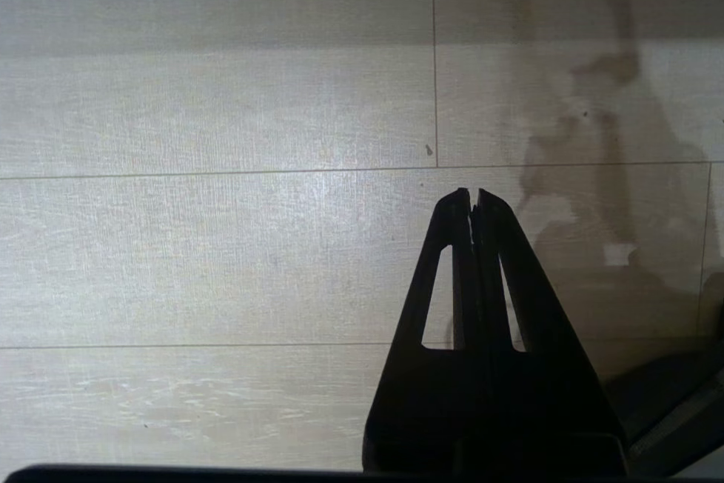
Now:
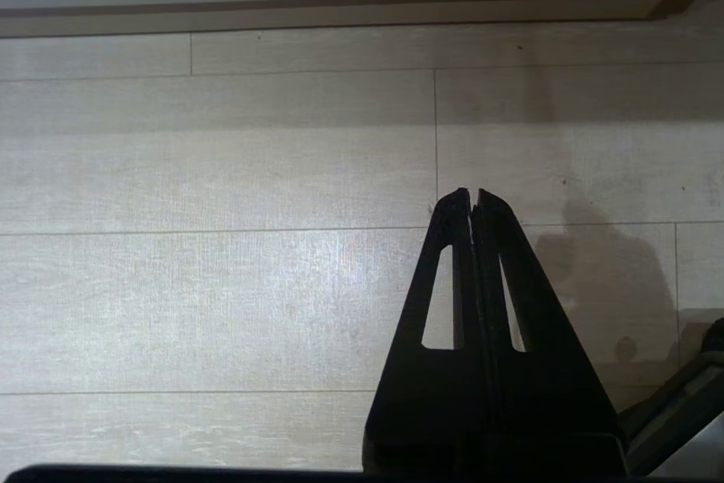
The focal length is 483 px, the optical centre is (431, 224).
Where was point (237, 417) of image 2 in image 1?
[226, 370]
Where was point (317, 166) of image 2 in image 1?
[295, 96]
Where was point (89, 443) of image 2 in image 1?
[76, 395]
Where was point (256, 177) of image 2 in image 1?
[224, 110]
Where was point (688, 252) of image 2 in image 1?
[721, 196]
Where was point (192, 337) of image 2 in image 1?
[170, 290]
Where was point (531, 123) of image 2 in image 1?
[549, 41]
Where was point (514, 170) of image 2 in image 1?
[526, 99]
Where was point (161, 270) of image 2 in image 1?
[126, 218]
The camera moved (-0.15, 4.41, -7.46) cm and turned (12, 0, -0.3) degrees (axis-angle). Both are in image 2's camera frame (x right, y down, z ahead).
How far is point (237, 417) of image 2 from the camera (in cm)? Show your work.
Same point in image 1: (226, 370)
Lens distortion: small
Corrected for the turn = (226, 370) rotated by (-12, 0, 0.3) degrees = (206, 489)
Shift in y = 489 - 417 = 72 px
Pixels from centre = 489 - 224 = 265 px
Depth = (focal length * move down - pixels from centre * move ahead) / shift = (483 * 4.41 - 265 * (-7.46)) / 72 = (2130.03 - (-1976.9)) / 72 = 4106.93 / 72 = 57.0 cm
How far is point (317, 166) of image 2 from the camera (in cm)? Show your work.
Same point in image 1: (295, 96)
Lens distortion: small
Corrected for the turn = (295, 96) rotated by (-12, 0, 0.3) degrees = (300, 199)
Shift in y = 199 - 166 = 33 px
Pixels from centre = 199 - 224 = -25 px
Depth = (focal length * move down - pixels from centre * move ahead) / shift = (483 * 4.41 - (-25) * (-7.46)) / 33 = (2130.03 - 186.5) / 33 = 1943.53 / 33 = 58.9 cm
